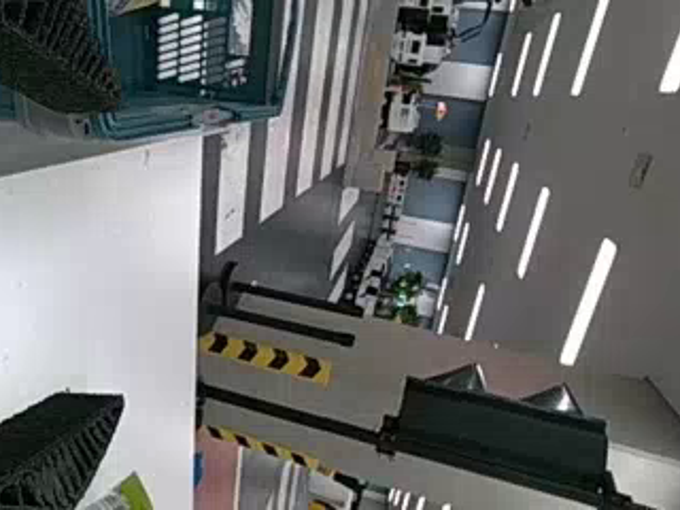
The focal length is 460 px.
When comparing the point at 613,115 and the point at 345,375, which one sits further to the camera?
the point at 613,115

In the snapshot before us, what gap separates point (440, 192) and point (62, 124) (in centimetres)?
1509.7

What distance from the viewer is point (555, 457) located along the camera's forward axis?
170.7cm

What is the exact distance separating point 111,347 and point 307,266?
4906mm

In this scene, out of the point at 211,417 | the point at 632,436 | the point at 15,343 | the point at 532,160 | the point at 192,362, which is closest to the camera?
the point at 15,343

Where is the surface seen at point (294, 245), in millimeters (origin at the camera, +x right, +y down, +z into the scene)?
(-465, -95, 4570)

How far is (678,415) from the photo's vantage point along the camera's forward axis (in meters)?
2.708

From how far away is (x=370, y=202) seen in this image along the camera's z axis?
1150.1 cm

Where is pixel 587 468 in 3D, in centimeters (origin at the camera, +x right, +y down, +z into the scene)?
(86.3, 75.2, 169.1)

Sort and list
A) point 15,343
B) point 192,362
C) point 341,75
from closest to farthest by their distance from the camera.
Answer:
point 15,343, point 192,362, point 341,75

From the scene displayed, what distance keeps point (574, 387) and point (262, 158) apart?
241.0 centimetres

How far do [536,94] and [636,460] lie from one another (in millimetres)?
6873

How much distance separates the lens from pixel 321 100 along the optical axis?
443.8 cm

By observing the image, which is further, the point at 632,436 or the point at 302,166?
the point at 302,166

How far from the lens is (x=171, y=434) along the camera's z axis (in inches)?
29.11

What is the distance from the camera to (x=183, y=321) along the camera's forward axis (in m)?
0.704

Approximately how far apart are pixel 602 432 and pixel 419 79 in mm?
9181

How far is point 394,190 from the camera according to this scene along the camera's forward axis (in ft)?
48.845

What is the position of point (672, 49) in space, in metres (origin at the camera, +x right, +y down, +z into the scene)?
(2.486, -1.547, 3.667)

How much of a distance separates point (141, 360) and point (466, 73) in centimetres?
1497.5

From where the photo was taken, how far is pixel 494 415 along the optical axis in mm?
1751

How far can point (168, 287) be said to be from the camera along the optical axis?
2.091 feet

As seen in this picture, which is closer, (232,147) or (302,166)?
(232,147)
